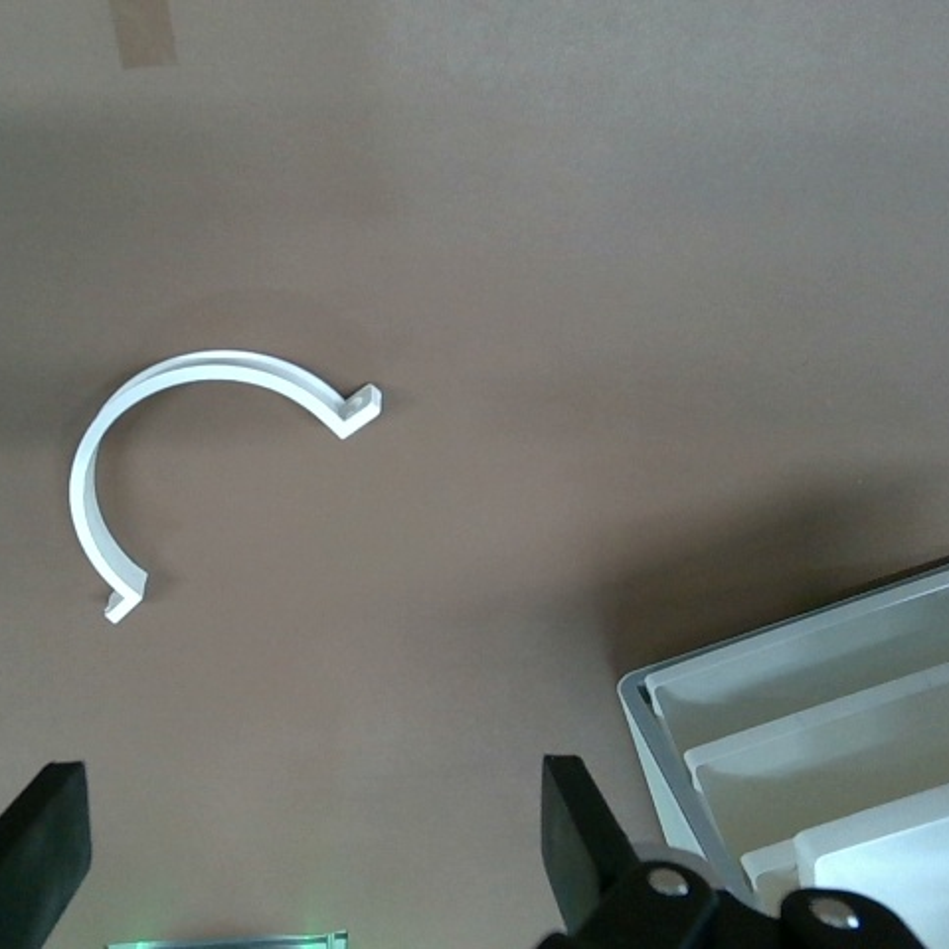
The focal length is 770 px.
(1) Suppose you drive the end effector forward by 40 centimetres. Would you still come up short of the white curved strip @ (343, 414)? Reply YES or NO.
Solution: NO
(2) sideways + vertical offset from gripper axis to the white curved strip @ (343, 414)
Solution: left by 0.3 centimetres; up by 7.7 centimetres
